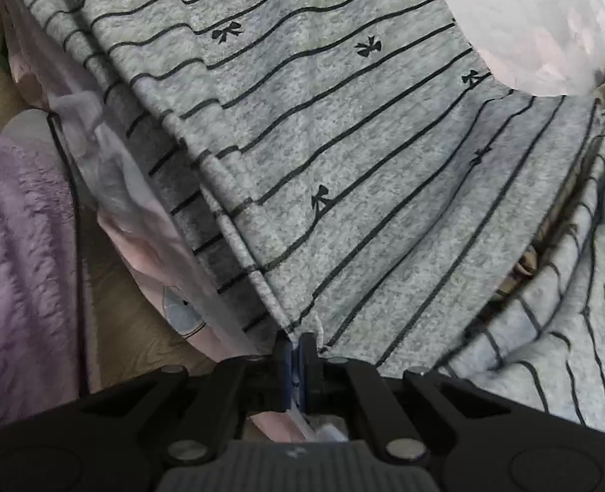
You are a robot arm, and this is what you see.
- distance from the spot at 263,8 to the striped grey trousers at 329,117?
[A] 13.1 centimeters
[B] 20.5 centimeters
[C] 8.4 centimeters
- C
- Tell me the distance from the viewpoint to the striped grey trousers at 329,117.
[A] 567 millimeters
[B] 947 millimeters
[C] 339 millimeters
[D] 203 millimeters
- D
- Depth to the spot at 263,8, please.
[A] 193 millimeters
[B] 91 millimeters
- A
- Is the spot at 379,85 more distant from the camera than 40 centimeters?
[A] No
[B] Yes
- A
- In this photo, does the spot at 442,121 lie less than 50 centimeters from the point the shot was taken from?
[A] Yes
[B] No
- A
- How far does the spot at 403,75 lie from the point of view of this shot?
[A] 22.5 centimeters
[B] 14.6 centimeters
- A
